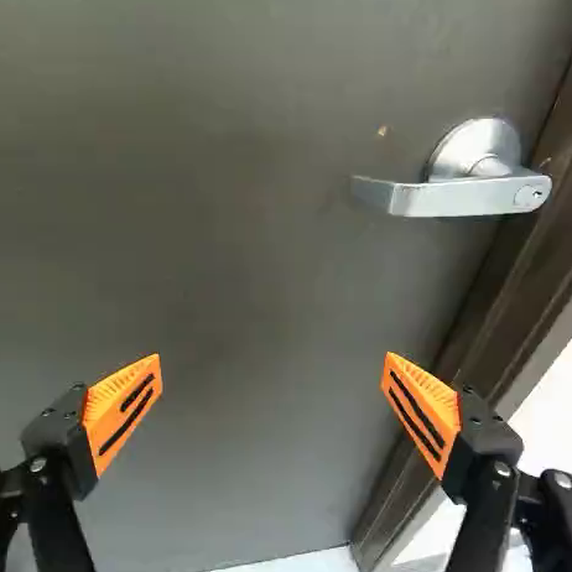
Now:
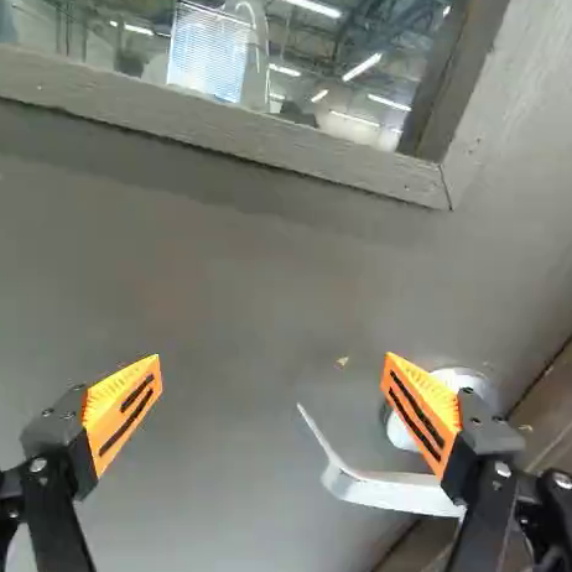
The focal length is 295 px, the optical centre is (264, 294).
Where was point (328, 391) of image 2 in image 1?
[373, 169]
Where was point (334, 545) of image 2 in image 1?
[398, 341]
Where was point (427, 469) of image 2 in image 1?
[466, 239]
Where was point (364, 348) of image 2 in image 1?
[397, 112]
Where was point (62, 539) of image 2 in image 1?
on the gripper
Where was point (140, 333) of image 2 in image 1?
[209, 141]
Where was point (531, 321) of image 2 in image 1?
[534, 51]
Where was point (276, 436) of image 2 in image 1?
[336, 229]
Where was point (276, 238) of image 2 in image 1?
[307, 4]
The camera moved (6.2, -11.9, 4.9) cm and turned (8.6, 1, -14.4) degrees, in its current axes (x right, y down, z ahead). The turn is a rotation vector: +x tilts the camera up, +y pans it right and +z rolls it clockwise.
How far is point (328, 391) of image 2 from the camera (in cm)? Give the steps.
In image 1: (373, 169)
Lens distortion: small
Without the rotation = (373, 169) rotated by (-8.6, -1, 14.4) degrees = (384, 247)
Shift in y = 247 - 391 = -144 px
Pixels from centre = 247 - 294 = -47 px
Depth = (focal length * move down - pixels from centre * move ahead) / shift = (295 * (-11.9) - (-47) * 4.9) / (-144) = (-3510.5 - (-230.3)) / (-144) = -3280.2 / (-144) = 22.8 cm
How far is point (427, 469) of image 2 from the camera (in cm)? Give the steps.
In image 1: (466, 239)
Lens distortion: small
Without the rotation = (466, 239) rotated by (-8.6, -1, 14.4) degrees = (460, 334)
Shift in y = 334 - 469 = -135 px
Pixels from centre = 334 - 294 = 40 px
Depth = (focal length * move down - pixels from centre * move ahead) / shift = (295 * (-11.9) - 40 * 4.9) / (-135) = (-3510.5 - 196) / (-135) = -3706.5 / (-135) = 27.5 cm
